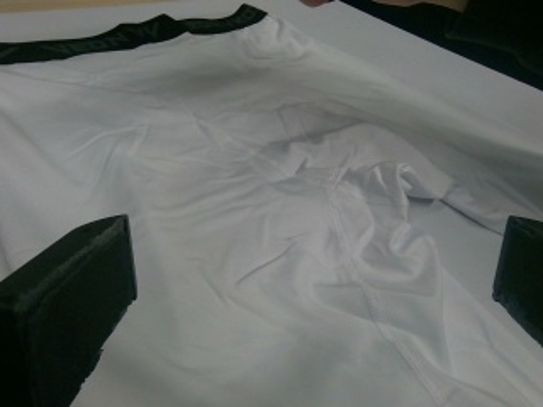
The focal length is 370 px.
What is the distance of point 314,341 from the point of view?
0.166 meters

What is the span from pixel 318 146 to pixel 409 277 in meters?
0.123

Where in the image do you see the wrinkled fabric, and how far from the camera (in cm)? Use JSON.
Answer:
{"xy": [262, 211], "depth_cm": 22.1}

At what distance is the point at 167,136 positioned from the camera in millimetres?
254

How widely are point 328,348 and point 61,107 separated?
9.02 inches

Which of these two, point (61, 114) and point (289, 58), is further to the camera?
point (289, 58)

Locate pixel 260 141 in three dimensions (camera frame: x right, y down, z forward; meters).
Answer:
(-0.008, -0.046, 0.272)

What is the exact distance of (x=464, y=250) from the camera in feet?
0.771

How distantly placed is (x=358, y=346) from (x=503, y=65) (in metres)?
0.578

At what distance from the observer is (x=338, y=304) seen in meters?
0.183

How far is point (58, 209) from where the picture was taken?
190 millimetres

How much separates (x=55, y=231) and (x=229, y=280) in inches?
3.45

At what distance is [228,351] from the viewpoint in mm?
155

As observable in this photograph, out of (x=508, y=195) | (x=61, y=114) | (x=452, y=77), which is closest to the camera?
(x=61, y=114)

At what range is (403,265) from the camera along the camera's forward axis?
20.2cm

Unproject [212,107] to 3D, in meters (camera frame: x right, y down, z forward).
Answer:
(-0.046, -0.075, 0.291)

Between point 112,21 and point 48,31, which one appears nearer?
point 48,31

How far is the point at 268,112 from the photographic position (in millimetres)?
304
